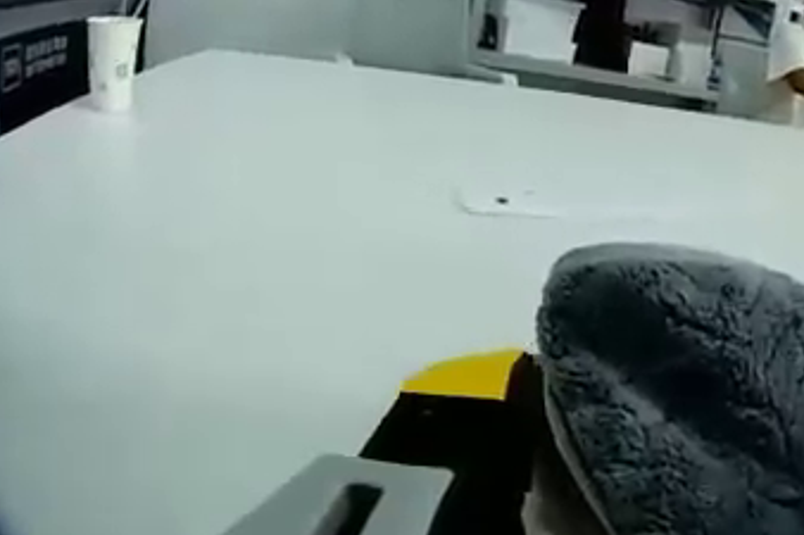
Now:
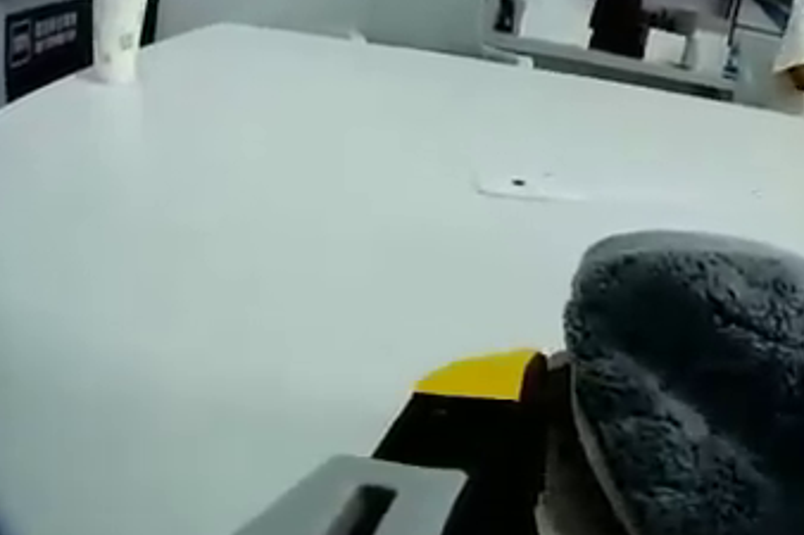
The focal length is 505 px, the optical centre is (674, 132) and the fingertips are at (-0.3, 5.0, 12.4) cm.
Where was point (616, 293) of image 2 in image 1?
[579, 299]
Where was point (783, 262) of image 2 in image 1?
[733, 269]
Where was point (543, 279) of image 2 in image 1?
[521, 285]
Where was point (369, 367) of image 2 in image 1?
[367, 367]
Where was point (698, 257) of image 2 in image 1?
[651, 266]
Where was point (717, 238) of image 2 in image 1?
[670, 249]
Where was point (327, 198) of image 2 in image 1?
[320, 212]
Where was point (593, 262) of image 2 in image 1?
[560, 272]
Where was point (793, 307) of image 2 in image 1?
[740, 309]
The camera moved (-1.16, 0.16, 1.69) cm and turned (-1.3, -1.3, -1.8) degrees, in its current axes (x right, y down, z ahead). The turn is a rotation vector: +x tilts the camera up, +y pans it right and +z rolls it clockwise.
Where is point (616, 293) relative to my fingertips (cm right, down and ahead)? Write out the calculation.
Same point in image 1: (579, 299)
Lens distortion: too large to triangulate
Estimated depth ≈ 12.4 cm
Right of the camera ≈ -1.5 cm
Down from the camera ≈ 4.1 cm
Offset = (right, down, depth) - fingertips = (-1.5, 4.1, 12.4) - (-0.3, 5.0, 12.4) = (-1.2, -0.9, 0.0) cm
Would closing now pinch that exact spot? yes
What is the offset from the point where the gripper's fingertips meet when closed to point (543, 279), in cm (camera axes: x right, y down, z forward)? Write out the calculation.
Same point in image 1: (521, 285)
Lens distortion: too large to triangulate
Estimated depth ≈ 23.4 cm
Right of the camera ≈ -6.4 cm
Down from the camera ≈ 7.2 cm
Offset = (right, down, depth) - fingertips = (-6.4, 7.2, 23.4) - (-0.3, 5.0, 12.4) = (-6.1, 2.2, 11.0) cm
Would closing now pinch that exact spot? no
